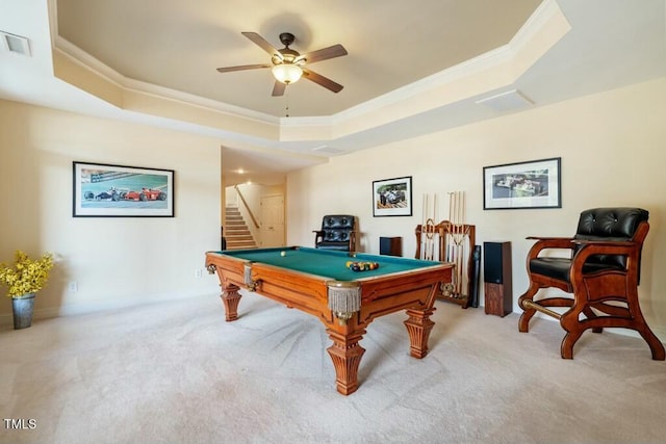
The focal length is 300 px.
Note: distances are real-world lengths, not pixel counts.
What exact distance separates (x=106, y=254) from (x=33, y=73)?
6.63 ft

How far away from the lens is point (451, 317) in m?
3.29

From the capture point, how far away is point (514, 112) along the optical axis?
3.49m

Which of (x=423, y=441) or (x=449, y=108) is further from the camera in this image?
(x=449, y=108)

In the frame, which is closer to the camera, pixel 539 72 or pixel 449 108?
pixel 539 72

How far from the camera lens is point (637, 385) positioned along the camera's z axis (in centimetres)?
191

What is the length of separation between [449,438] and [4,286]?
14.3 feet

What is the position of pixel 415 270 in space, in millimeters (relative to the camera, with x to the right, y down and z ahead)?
(574, 340, 2072)

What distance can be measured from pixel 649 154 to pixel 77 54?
527cm

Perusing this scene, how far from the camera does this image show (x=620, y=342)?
2576mm

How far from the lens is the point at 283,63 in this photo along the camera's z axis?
96.2 inches

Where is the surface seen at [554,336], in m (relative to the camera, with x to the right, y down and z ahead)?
(2.01, 1.04, 2.72)

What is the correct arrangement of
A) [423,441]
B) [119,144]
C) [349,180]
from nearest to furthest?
[423,441], [119,144], [349,180]

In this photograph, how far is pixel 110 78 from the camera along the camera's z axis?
3.15 m

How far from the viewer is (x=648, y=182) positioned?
2705 millimetres

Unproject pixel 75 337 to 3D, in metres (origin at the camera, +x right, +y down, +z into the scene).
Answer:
(-2.35, 1.05, 2.72)

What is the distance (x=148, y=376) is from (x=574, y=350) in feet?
10.7

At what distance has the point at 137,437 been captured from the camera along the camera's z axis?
147 cm

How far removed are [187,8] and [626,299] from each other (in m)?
4.00

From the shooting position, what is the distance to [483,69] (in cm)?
294

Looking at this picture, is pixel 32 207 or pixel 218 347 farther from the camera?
pixel 32 207

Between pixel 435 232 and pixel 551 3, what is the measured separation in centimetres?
269

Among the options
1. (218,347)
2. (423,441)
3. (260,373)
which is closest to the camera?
(423,441)
